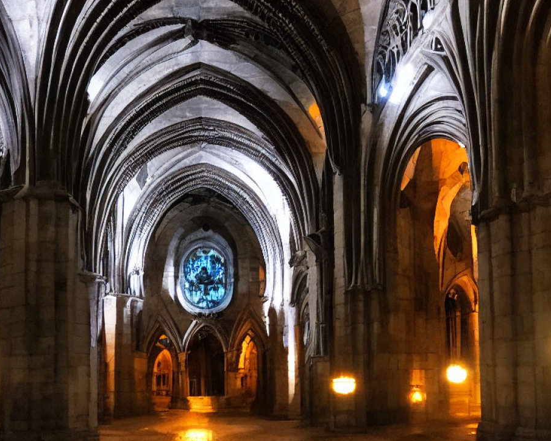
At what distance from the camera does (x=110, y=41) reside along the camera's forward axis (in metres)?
16.3

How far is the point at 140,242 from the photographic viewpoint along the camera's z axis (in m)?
31.4

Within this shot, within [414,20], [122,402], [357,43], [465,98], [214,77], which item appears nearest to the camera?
[465,98]

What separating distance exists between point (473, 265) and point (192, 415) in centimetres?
1233

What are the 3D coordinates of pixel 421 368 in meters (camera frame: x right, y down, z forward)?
(3.37, 3.41, 17.33)

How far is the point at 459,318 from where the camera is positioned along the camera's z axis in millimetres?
24622

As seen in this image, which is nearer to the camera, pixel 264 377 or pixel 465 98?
pixel 465 98

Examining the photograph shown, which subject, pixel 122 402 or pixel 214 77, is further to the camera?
pixel 122 402

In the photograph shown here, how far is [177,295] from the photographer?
117 ft

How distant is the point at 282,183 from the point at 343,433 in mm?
11373

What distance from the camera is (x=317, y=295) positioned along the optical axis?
20.7 metres

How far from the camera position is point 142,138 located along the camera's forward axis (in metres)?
25.3

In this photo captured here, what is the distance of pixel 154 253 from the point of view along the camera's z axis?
35.8m

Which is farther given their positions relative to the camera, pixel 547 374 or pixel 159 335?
pixel 159 335

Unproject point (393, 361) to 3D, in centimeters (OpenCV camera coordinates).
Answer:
(260, 311, 1656)

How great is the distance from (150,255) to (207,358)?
596 centimetres

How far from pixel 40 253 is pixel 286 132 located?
1057 centimetres

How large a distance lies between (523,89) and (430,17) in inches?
125

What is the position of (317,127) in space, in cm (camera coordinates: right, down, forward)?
(124, -276, 2234)

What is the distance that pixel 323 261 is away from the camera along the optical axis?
811 inches

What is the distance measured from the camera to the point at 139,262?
31545 mm

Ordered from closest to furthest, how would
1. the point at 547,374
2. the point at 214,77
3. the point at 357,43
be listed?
the point at 547,374 < the point at 357,43 < the point at 214,77

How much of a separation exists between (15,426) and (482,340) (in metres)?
8.06
